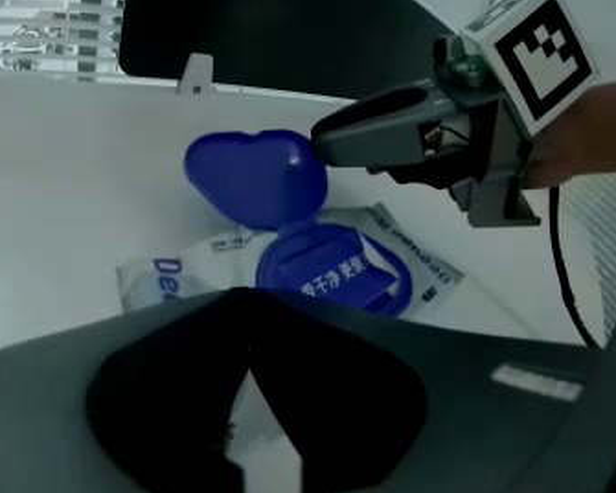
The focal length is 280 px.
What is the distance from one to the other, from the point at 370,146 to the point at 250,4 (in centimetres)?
26.2

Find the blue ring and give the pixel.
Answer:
(333, 267)

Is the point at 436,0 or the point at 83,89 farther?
the point at 436,0

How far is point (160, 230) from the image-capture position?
15.8cm

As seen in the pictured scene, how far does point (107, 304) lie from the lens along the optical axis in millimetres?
119

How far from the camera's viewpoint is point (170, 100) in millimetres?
263

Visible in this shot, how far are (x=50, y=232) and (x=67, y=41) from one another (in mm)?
252

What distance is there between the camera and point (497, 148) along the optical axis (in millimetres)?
146

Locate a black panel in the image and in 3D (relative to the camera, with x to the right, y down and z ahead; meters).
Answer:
(285,2), at (-0.016, -0.316, 0.273)

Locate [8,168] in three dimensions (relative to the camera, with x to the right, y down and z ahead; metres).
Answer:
(-0.205, -0.038, 0.120)

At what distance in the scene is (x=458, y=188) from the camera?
18.6 cm

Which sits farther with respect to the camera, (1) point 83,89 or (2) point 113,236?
(1) point 83,89

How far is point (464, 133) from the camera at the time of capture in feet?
0.515

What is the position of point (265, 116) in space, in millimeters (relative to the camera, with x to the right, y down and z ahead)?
(-51, -165, 326)

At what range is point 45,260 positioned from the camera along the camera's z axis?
11.0cm

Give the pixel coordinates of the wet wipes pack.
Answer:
(181, 273)

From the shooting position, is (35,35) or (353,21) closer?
(35,35)

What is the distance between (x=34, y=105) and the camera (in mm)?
161

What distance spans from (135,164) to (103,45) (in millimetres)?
184

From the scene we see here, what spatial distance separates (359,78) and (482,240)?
36.0 cm
